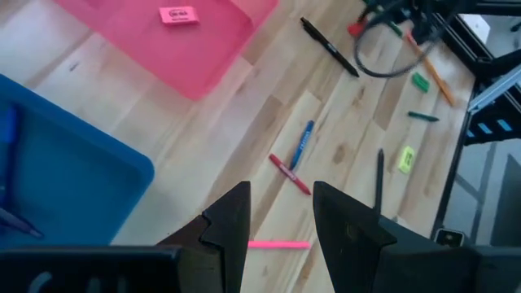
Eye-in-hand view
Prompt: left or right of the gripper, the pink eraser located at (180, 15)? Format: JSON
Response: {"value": "left"}

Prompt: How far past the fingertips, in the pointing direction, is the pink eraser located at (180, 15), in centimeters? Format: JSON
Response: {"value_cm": 30.4}

